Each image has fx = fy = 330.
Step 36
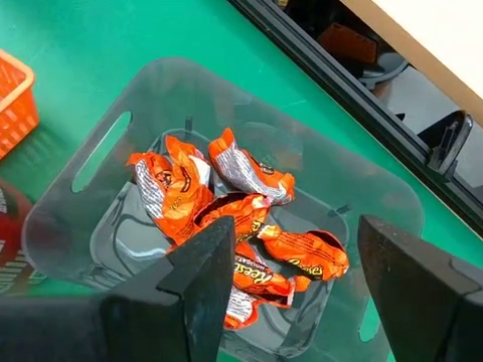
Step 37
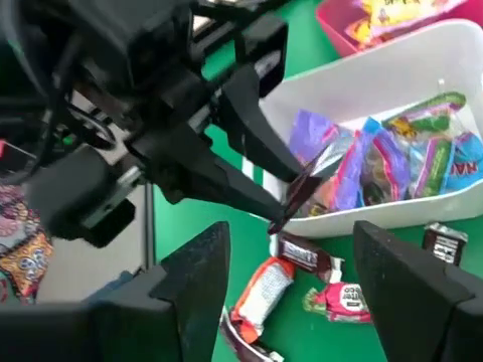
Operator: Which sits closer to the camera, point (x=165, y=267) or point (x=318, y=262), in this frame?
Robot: point (x=165, y=267)
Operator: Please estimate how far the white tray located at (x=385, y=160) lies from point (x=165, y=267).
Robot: 22.7cm
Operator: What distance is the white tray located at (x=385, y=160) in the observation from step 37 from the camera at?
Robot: 25.3cm
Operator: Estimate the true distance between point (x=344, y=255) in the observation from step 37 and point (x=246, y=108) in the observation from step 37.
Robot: 16.6cm
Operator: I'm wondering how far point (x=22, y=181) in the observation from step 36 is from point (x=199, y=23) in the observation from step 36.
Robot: 20.0cm
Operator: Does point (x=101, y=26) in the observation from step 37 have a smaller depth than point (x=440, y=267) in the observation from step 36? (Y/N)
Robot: N
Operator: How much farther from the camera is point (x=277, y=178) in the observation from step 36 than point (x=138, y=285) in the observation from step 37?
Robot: 18.5cm
